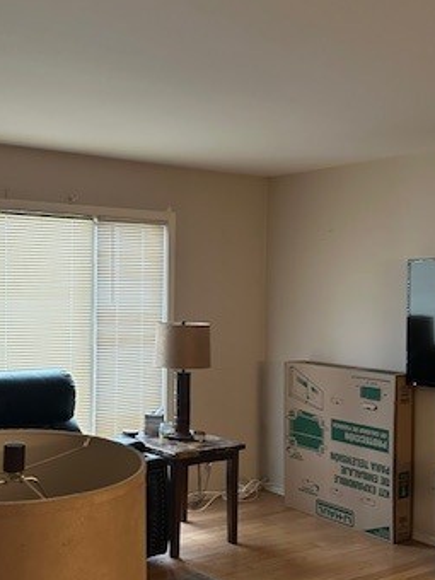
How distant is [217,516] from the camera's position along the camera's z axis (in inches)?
213

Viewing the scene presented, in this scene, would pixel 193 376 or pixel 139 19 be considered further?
pixel 193 376

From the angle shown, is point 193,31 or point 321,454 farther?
point 321,454

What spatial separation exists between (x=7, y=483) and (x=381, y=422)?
4298 millimetres

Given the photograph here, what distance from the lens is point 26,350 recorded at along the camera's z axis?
16.0 ft

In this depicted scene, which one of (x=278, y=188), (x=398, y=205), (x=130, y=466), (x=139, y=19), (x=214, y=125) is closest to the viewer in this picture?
(x=130, y=466)

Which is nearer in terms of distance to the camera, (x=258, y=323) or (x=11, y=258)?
(x=11, y=258)

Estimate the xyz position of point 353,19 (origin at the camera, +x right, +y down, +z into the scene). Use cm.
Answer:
(44, -87, 256)

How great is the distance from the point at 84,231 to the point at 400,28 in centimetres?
295

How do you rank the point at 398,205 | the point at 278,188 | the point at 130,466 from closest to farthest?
the point at 130,466
the point at 398,205
the point at 278,188

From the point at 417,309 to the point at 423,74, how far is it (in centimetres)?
196

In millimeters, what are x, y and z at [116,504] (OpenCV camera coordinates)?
(-106, 226, 803)

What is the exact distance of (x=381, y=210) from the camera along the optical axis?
530cm

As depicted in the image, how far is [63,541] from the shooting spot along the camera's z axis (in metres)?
0.75

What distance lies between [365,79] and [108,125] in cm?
147

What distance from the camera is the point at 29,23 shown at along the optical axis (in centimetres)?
253

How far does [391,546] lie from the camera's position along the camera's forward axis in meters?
4.87

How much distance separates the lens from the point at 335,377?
5324 mm

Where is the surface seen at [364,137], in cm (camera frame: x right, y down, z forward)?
(83, -87, 454)

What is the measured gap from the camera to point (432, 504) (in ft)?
16.3

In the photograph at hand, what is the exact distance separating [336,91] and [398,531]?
2.88 meters

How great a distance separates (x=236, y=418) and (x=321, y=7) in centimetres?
403

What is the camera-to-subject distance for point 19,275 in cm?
484
